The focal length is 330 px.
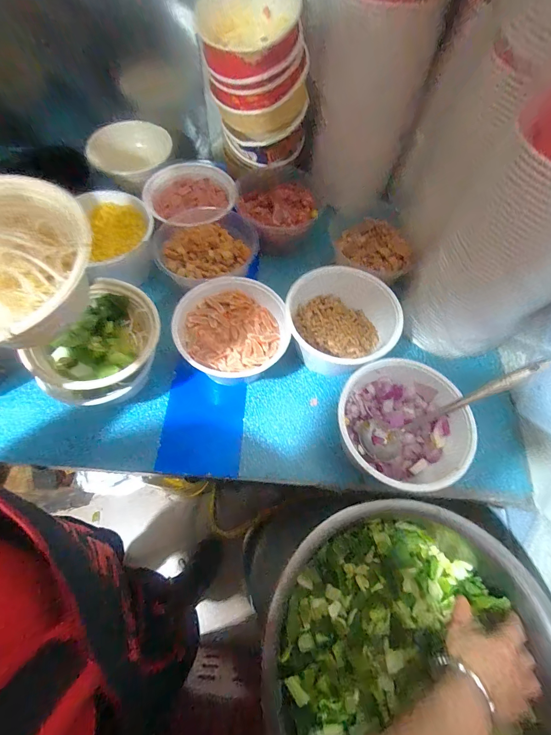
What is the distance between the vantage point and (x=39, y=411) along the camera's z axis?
502 mm

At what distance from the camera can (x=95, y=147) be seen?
715 millimetres

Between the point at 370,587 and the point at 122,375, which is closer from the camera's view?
the point at 122,375

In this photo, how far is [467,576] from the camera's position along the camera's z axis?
471 millimetres

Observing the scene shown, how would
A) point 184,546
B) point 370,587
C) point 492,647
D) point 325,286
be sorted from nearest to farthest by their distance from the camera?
point 492,647 → point 370,587 → point 325,286 → point 184,546

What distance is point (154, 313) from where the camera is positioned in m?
0.476

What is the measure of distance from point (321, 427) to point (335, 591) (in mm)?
218

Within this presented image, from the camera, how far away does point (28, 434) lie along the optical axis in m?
0.486

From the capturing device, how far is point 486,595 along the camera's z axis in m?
0.448

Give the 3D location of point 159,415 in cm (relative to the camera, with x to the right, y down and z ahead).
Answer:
(-18.1, 7.5, 50.8)

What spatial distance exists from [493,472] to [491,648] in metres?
0.218

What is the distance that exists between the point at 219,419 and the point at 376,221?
47.5cm

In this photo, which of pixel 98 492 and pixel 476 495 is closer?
pixel 476 495

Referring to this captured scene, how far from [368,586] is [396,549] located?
2.44 inches

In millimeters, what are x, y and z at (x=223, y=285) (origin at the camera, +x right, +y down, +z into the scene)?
(-83, -129, 516)

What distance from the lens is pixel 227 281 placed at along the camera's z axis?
0.516 meters

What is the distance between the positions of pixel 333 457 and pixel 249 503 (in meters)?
0.765

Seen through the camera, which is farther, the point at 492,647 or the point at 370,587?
the point at 370,587

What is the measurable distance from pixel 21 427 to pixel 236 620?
0.920 metres

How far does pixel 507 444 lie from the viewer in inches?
20.78

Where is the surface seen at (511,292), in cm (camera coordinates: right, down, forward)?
(30.1, -9.5, 43.3)

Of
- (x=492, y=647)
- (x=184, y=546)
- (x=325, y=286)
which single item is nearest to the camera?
(x=492, y=647)

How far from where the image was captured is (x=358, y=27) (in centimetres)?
50.6
